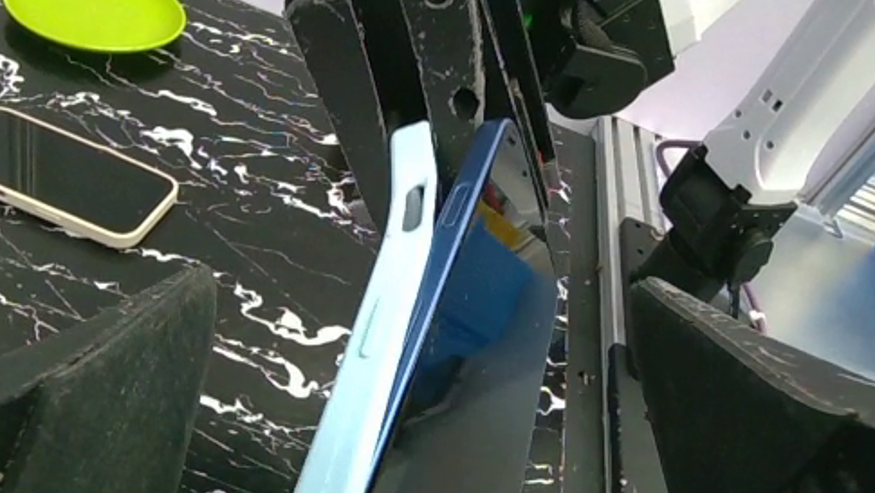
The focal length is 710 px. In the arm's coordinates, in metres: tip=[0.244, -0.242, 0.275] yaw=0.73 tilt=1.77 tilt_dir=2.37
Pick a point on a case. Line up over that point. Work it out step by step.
Case: at (368, 362)
Going straight down, the gripper lands at: (424, 296)
Error right in the image ≈ -0.011 m
Error up in the image ≈ -0.025 m
Image right, in the arm's axes = (cos(yaw), sin(yaw)) = (cos(0.73), sin(0.73)) = (0.745, 0.667)
Image up, in the arm's axes = (-sin(yaw), cos(yaw)) = (-0.667, 0.745)
Move = error right * image right + error up * image up = -0.011 * (0.745, 0.667) + (-0.025) * (-0.667, 0.745) = (0.008, -0.026) m
Goal = tip + move = (0.244, -0.242) + (0.008, -0.026) = (0.252, -0.268) m
Distance to move = sqrt(0.008^2 + (-0.026)^2) = 0.027 m
Lined up before moving (within 0.02 m)? 0.027 >= 0.02, so no
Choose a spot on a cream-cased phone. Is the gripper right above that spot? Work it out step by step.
Cream-cased phone: at (53, 176)
Going straight down, the gripper lands at: (424, 296)
Error right in the image ≈ -0.196 m
Error up in the image ≈ 0.284 m
Image right, in the arm's axes = (cos(yaw), sin(yaw)) = (cos(0.73), sin(0.73)) = (0.745, 0.667)
Image up, in the arm's axes = (-sin(yaw), cos(yaw)) = (-0.667, 0.745)
Move = error right * image right + error up * image up = -0.196 * (0.745, 0.667) + 0.284 * (-0.667, 0.745) = (-0.335, 0.081) m
Goal = tip + move = (0.244, -0.242) + (-0.335, 0.081) = (-0.091, -0.161) m
Distance to move = sqrt((-0.335)^2 + 0.081^2) = 0.345 m
Lined up (within 0.02 m)? 0.345 >= 0.02, so no
